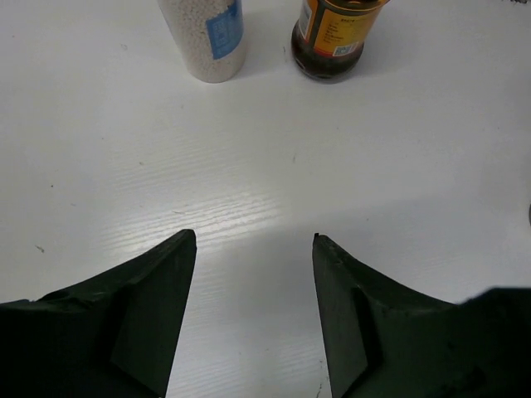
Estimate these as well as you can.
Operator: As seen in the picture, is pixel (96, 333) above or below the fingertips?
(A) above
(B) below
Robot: (B)
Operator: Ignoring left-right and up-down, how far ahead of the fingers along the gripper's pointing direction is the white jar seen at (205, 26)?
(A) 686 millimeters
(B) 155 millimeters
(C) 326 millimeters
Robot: (B)
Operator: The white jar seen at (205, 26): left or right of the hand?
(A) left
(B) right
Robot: (A)
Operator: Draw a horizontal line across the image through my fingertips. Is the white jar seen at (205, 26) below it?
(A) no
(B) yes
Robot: (A)
